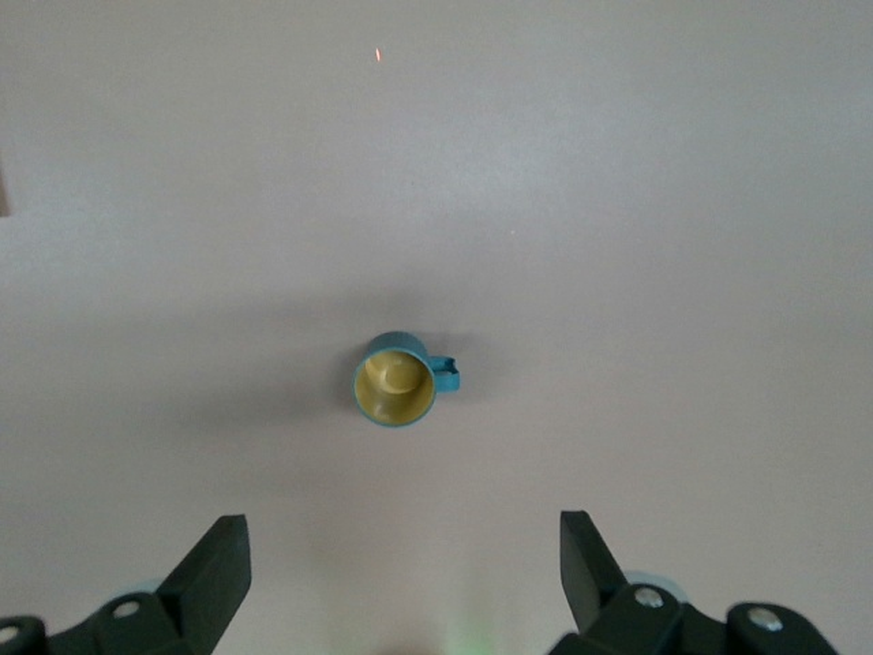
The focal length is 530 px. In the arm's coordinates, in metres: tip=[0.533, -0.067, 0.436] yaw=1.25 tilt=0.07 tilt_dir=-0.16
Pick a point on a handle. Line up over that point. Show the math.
Handle: at (446, 378)
Going straight down, the gripper lands at: (421, 311)
Error right in the picture ~ 0.024 m
Error up in the picture ~ -0.055 m
Picture right, in the arm's axes = (cos(yaw), sin(yaw)) = (cos(1.25), sin(1.25)) = (0.315, 0.949)
Picture up, in the arm's axes = (-sin(yaw), cos(yaw)) = (-0.949, 0.315)
Move = error right * picture right + error up * picture up = 0.024 * (0.315, 0.949) + (-0.055) * (-0.949, 0.315) = (0.060, 0.005) m
New position = tip + move = (0.533, -0.067) + (0.060, 0.005) = (0.593, -0.062) m
Distance to move = sqrt(0.060**2 + 0.005**2) = 0.060 m
Lined up before the move (within 0.02 m)? 0.060 >= 0.02, so no
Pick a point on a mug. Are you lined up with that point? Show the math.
Mug: at (398, 381)
Going straight down, the gripper lands at: (421, 311)
Error right in the picture ~ -0.028 m
Error up in the picture ~ -0.079 m
Picture right, in the arm's axes = (cos(yaw), sin(yaw)) = (cos(1.25), sin(1.25)) = (0.315, 0.949)
Picture up, in the arm's axes = (-sin(yaw), cos(yaw)) = (-0.949, 0.315)
Move = error right * picture right + error up * picture up = -0.028 * (0.315, 0.949) + (-0.079) * (-0.949, 0.315) = (0.066, -0.051) m
New position = tip + move = (0.533, -0.067) + (0.066, -0.051) = (0.599, -0.118) m
Distance to move = sqrt(0.066**2 + (-0.051)**2) = 0.083 m
Lined up (within 0.02 m)? 0.083 >= 0.02, so no
